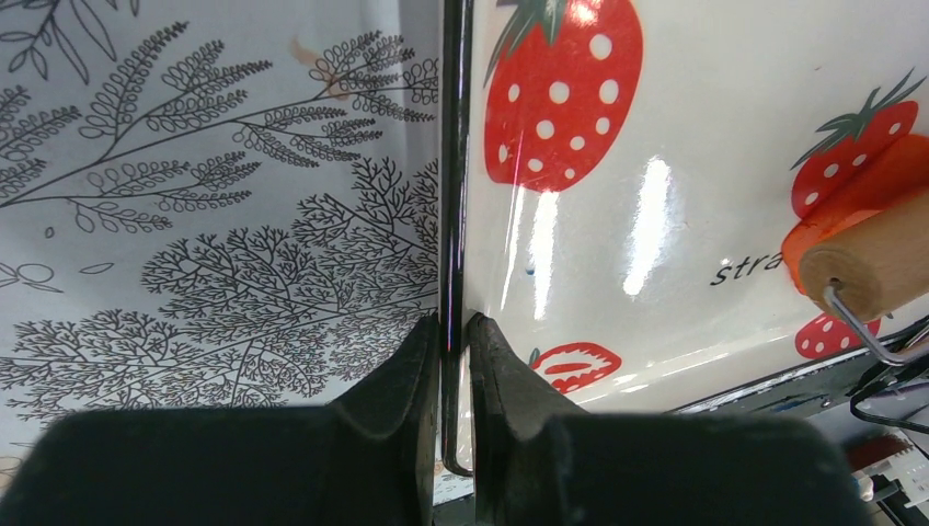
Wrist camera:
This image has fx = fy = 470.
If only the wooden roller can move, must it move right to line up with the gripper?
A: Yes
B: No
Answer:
B
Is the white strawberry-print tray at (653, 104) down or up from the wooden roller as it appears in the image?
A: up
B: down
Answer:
A
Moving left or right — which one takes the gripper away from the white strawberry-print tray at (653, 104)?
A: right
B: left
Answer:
B
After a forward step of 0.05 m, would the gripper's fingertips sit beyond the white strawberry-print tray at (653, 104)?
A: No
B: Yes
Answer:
B
